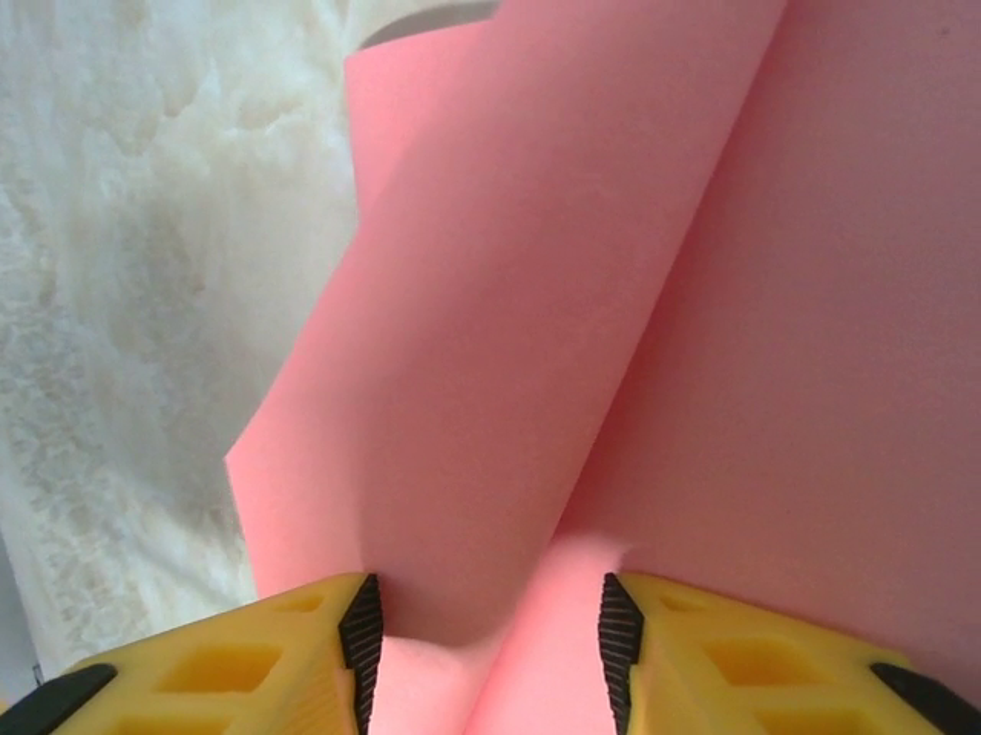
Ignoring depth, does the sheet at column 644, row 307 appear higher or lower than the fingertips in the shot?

Higher.

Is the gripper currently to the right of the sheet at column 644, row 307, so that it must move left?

No.

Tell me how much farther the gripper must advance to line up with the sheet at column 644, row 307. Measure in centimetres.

0.5 cm.

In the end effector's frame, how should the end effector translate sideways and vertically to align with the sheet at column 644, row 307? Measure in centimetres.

Right 1.9 cm; up 4.6 cm.

